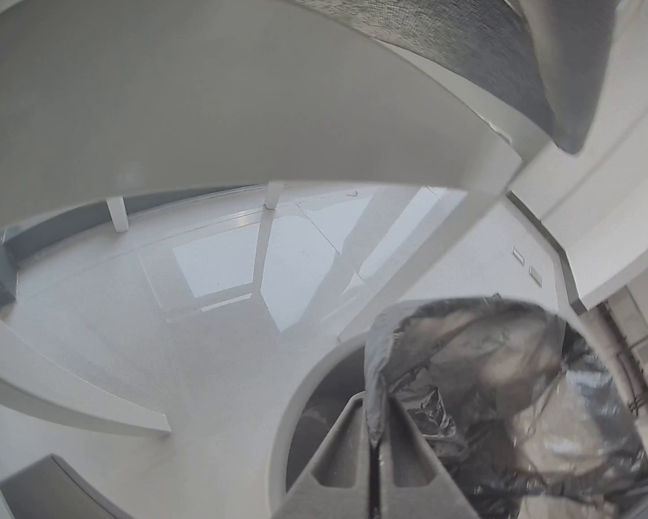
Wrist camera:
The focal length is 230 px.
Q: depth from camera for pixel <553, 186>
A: Pixel <553, 186> is at a depth of 1657 millimetres.
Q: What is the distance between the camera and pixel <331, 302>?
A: The camera depth at pixel <331, 302> is 490 millimetres.
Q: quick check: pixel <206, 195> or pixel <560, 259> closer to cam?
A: Weighing pixel <206, 195> against pixel <560, 259> for camera distance, the nearer is pixel <206, 195>.
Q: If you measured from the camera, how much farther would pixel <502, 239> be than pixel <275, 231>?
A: The camera's distance to pixel <502, 239> is greater than its distance to pixel <275, 231> by 588 millimetres.
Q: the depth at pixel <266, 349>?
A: In this image, the depth of pixel <266, 349> is roughly 376 millimetres.
